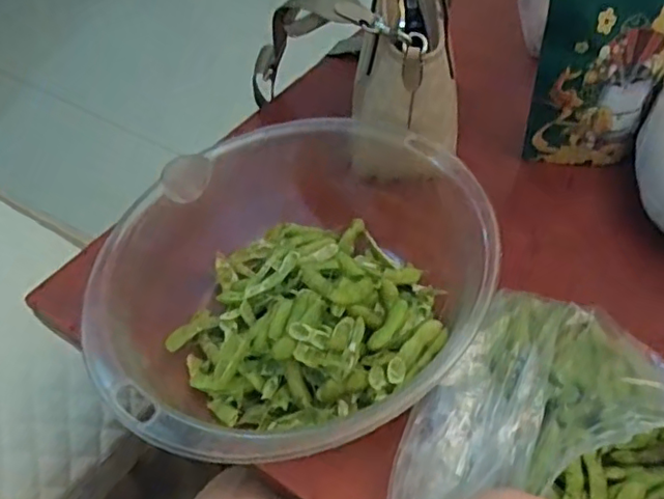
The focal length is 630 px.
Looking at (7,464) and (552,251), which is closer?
(552,251)

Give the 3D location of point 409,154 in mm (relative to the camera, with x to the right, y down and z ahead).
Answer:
(58, -71, 465)

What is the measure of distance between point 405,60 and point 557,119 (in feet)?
0.56

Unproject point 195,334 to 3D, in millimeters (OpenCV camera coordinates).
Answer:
(-95, 59, 444)

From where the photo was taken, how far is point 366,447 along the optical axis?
0.41 meters

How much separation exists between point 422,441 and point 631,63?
352 millimetres

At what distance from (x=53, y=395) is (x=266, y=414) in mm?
411

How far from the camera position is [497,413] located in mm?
365

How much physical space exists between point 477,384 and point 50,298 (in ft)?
1.06

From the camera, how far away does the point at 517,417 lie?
1.182ft

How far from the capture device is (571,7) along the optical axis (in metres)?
0.47

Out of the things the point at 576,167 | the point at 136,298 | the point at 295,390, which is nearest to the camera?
the point at 295,390

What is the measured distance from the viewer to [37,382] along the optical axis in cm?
71.0

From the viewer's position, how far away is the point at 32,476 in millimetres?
670

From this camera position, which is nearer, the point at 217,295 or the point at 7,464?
the point at 217,295

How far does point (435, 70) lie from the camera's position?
461 millimetres

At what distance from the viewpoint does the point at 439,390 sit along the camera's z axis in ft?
1.25

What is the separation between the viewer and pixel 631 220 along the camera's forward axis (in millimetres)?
525

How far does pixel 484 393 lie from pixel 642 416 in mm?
89

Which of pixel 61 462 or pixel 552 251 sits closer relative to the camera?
pixel 552 251

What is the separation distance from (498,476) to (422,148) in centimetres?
23.5

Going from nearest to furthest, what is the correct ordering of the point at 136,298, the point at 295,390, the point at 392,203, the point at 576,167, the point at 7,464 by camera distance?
the point at 295,390 → the point at 136,298 → the point at 392,203 → the point at 576,167 → the point at 7,464

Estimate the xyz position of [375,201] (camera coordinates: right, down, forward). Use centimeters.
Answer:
(3.5, -3.8, 50.2)
